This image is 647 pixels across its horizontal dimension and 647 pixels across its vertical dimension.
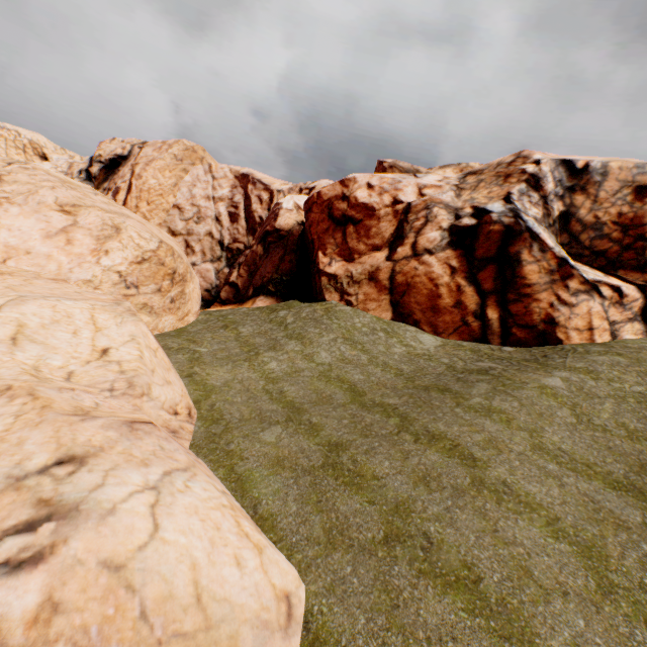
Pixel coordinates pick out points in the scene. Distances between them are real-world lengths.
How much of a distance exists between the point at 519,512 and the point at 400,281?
55.3 feet

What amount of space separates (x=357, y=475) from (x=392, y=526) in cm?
189

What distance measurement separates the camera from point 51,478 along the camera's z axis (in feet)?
18.2

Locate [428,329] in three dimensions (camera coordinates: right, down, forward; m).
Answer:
(7.39, 0.39, 22.84)

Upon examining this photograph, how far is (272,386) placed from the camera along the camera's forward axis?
15461 mm

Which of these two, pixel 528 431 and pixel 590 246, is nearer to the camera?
pixel 528 431

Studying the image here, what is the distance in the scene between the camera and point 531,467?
9836 millimetres

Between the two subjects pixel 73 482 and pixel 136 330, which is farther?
pixel 136 330

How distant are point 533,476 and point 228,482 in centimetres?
892

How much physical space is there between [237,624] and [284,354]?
542 inches

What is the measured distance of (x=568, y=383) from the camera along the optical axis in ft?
47.1

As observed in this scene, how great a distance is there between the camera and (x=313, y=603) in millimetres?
6312

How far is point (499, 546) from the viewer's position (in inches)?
288

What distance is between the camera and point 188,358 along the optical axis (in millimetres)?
17484

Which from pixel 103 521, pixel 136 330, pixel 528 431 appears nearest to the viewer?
pixel 103 521

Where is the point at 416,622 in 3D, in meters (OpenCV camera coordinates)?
(1.68, 5.44, 5.89)

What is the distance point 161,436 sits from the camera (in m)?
7.95

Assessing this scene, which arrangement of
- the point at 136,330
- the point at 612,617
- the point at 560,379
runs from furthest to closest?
the point at 560,379 > the point at 136,330 > the point at 612,617

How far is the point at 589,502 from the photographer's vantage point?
866 centimetres

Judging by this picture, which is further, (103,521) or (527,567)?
(527,567)

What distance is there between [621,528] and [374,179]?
24961 millimetres

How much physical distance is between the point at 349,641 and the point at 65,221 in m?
24.2

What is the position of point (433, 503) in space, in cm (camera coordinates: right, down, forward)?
(286, 471, 845)
